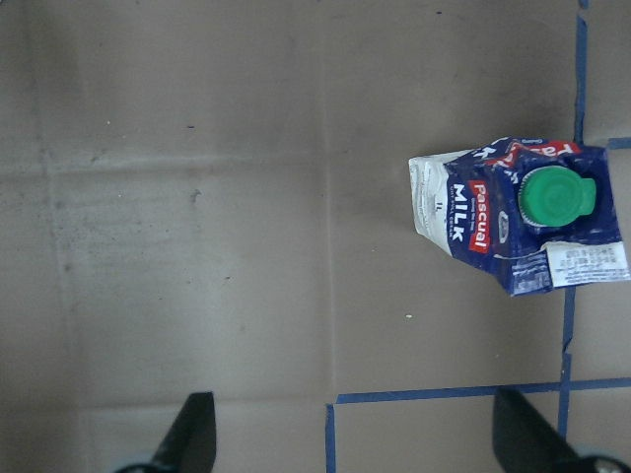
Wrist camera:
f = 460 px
Along the gripper's pointing direction, would the milk at [514, 217] lie beyond a 7 centimetres advance? Write 1 for yes and 0 for no.
=> 1
What move in the plane at right angles to the fingers makes the tool tip face the milk at [514, 217] head-on, in cm? Tell me briefly.
=> Roughly 9.3 centimetres to the right and 5.8 centimetres up.
